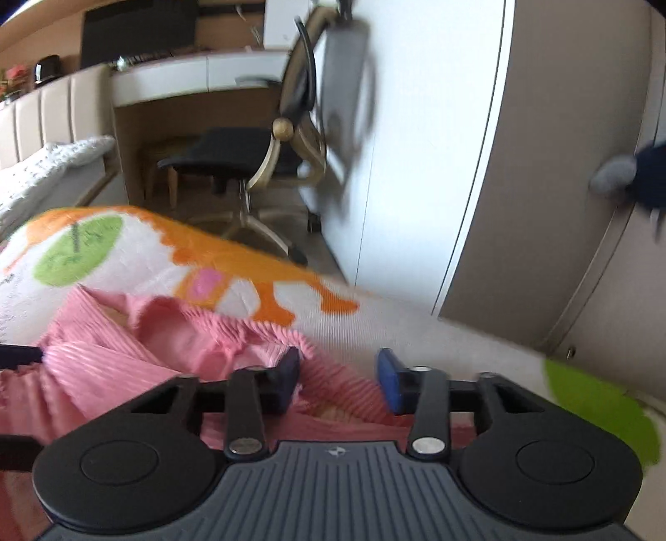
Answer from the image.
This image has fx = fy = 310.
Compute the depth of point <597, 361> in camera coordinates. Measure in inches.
Roughly 26.2 inches.

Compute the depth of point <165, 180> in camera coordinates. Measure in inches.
Roughly 58.4 inches.

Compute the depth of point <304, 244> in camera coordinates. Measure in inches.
Roughly 50.2 inches.

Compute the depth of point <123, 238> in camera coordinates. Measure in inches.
Roughly 10.6 inches.

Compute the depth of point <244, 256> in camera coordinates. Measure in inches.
Roughly 9.9 inches.

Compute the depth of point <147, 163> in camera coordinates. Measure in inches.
Roughly 53.7 inches.

